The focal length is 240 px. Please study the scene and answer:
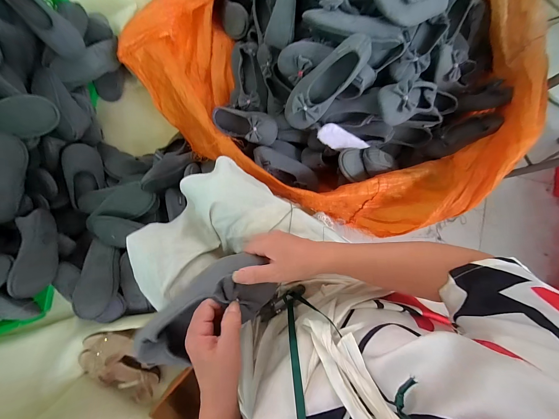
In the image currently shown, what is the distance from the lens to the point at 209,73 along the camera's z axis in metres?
0.871

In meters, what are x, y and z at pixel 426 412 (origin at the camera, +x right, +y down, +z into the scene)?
(0.101, 0.140, 0.165)

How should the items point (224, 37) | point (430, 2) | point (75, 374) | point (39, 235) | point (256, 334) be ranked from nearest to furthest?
point (256, 334) < point (430, 2) < point (39, 235) < point (75, 374) < point (224, 37)

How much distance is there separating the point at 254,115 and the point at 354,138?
0.305 metres

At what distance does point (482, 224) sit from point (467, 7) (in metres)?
0.713

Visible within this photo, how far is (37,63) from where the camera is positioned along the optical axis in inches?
31.02

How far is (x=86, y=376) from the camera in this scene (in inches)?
28.98

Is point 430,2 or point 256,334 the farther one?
point 430,2

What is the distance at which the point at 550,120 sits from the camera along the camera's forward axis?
101.9 cm

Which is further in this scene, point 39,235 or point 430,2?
point 39,235

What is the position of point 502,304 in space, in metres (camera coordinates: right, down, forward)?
(0.202, 0.086, 0.218)

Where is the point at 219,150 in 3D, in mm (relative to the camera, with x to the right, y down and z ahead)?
(-172, -168, 688)

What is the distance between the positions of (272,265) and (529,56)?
915mm

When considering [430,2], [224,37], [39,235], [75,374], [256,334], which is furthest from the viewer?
[224,37]

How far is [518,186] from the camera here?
96.6 centimetres

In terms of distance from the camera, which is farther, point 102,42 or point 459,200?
point 102,42

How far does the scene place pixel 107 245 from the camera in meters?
0.713

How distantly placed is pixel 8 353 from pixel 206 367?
94.1cm

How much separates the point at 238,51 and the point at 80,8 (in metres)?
0.495

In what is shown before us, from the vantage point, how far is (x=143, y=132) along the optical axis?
0.930 m

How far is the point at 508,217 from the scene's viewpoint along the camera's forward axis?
38.47 inches

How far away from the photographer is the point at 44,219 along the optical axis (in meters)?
0.662

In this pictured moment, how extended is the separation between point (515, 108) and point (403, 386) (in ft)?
2.730
